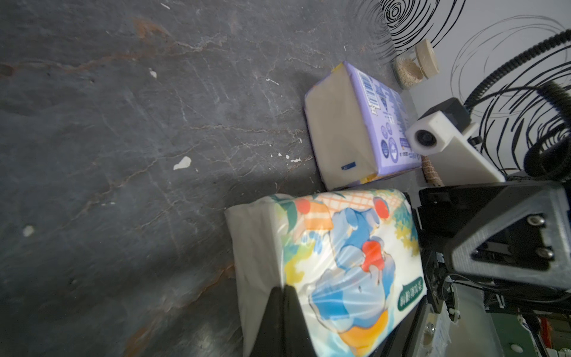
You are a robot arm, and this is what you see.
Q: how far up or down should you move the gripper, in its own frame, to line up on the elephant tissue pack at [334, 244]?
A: Up: 0.3 inches
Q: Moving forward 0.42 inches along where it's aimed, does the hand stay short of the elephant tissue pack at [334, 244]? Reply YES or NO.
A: YES
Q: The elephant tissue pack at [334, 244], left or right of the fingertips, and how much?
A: Right: 1.1 inches
